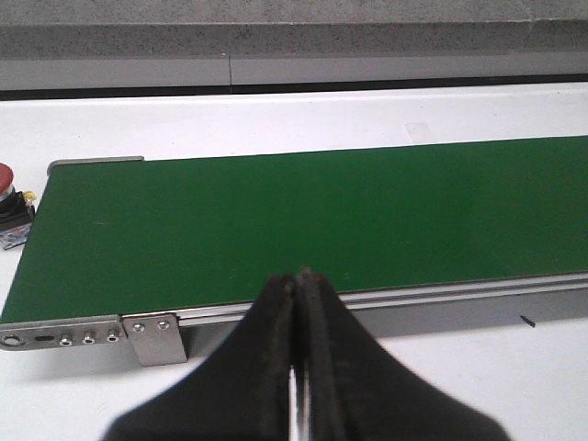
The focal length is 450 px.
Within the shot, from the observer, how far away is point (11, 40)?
0.50m

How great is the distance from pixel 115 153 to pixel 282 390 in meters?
0.48

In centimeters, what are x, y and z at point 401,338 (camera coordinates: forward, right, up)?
(36.0, 8.5, -11.0)

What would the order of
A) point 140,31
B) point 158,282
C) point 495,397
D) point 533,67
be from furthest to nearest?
point 533,67 > point 140,31 > point 495,397 > point 158,282

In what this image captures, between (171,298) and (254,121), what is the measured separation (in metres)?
0.30

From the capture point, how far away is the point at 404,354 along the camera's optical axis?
0.35 m

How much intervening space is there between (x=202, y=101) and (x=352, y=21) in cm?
20.8

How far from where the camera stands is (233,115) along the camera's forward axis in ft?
1.83

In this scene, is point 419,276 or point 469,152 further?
point 469,152

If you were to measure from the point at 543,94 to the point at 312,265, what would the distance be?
47.2 centimetres

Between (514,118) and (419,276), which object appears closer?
(419,276)

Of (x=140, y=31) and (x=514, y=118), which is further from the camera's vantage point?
(x=514, y=118)

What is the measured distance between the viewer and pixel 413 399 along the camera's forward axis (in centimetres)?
6.6

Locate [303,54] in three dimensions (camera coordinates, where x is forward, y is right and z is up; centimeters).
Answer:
(55.9, 1.1, 18.0)

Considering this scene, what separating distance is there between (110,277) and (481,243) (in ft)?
0.89

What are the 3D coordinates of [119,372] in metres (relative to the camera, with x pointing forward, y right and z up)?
(0.334, -0.128, -0.127)

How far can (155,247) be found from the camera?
1.083 ft

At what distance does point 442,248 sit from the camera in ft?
1.11

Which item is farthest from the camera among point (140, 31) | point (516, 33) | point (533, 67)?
point (533, 67)

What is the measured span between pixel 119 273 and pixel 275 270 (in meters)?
0.11

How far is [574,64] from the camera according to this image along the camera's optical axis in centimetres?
62.4

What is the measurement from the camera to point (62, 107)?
55.3cm

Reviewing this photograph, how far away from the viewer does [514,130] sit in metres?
0.56
